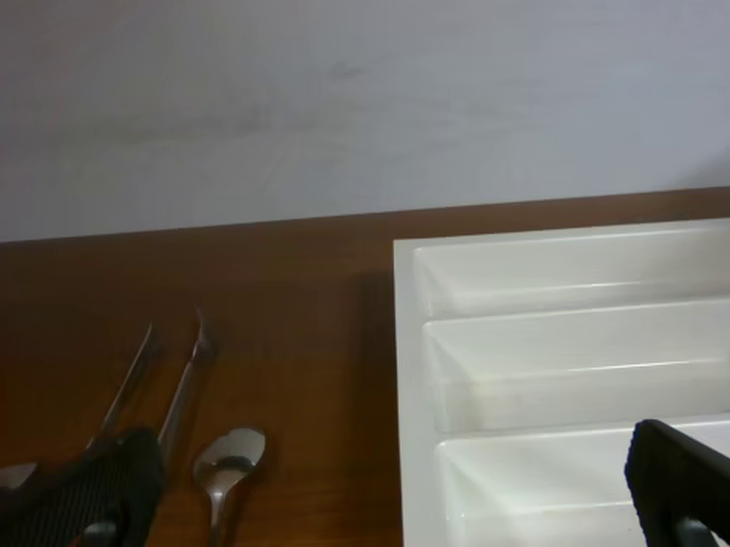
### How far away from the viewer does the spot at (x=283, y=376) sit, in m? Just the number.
0.38

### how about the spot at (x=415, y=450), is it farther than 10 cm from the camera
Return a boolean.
True

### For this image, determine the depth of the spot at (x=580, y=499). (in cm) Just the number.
25

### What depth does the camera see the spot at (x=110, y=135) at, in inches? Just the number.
24

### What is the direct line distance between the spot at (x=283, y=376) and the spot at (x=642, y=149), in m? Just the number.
0.50

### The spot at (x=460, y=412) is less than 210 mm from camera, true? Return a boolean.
False

